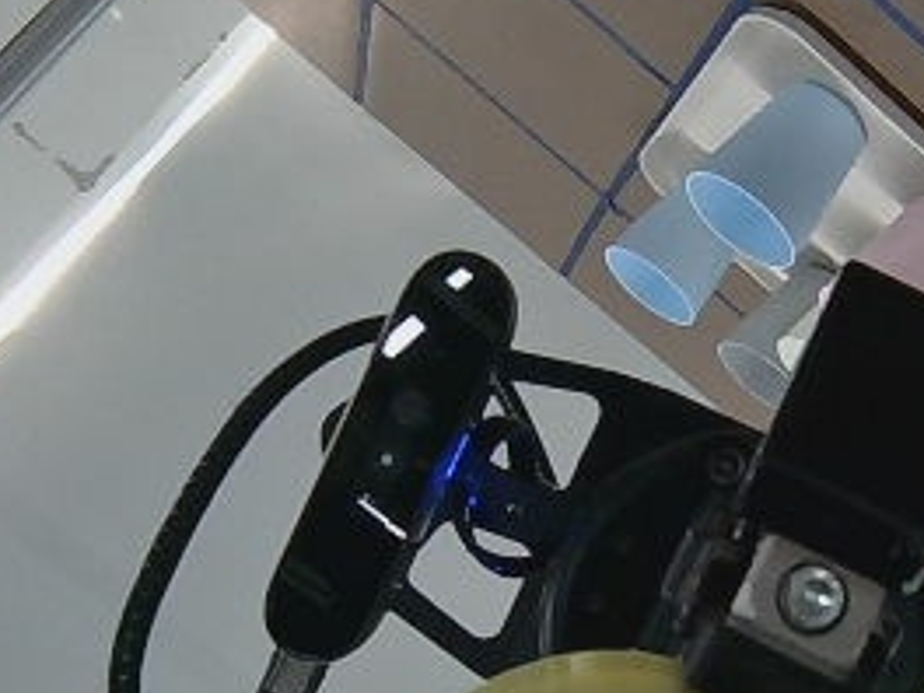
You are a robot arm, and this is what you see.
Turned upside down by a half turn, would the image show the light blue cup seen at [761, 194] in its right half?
no
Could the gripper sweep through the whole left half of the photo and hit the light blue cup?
no
